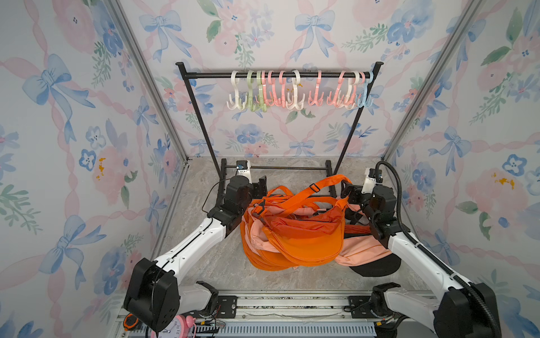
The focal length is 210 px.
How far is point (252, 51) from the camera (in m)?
0.84
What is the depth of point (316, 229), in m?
0.71
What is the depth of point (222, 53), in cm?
84.4
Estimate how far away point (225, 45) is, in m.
0.82
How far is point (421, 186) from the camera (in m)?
0.98
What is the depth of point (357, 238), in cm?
78.7
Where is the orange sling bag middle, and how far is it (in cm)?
(260, 261), 83.2 cm
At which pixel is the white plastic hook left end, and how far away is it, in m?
(239, 103), 0.735 m
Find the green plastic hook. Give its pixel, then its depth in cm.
(250, 75), 66.4 cm
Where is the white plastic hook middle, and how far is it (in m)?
(296, 76), 0.665 m
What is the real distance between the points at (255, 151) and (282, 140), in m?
0.18
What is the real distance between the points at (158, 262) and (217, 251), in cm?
47.4
